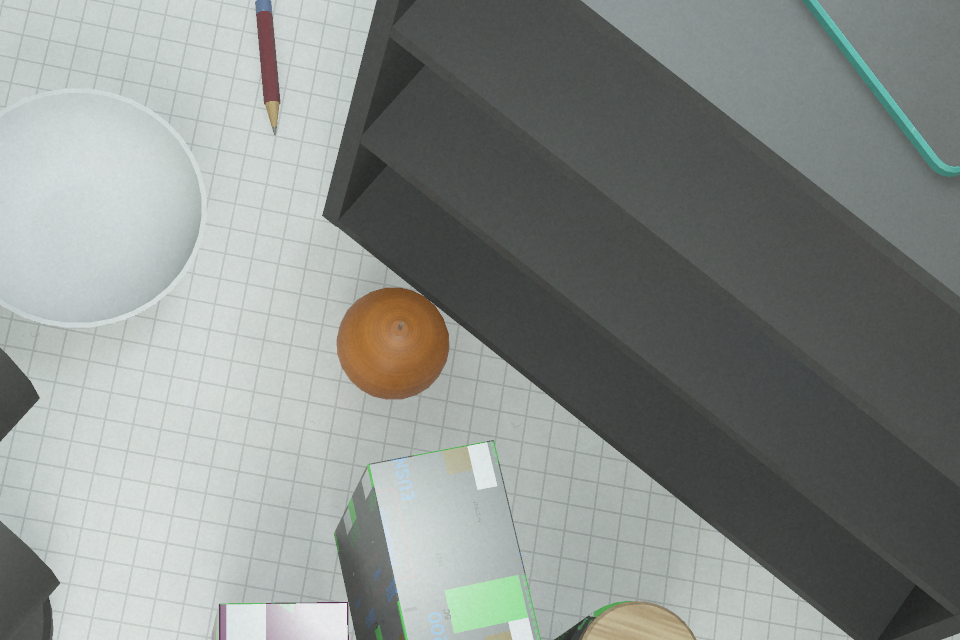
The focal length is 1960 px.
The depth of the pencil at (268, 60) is 1.26 meters.
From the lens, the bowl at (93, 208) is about 1.21 meters away.
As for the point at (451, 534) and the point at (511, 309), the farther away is the point at (511, 309).
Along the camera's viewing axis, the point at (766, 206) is 0.97 meters out.
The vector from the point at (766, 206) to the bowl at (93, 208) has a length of 0.45 meters.
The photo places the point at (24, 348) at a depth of 1.18 meters.
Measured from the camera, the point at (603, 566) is 1.20 meters away.
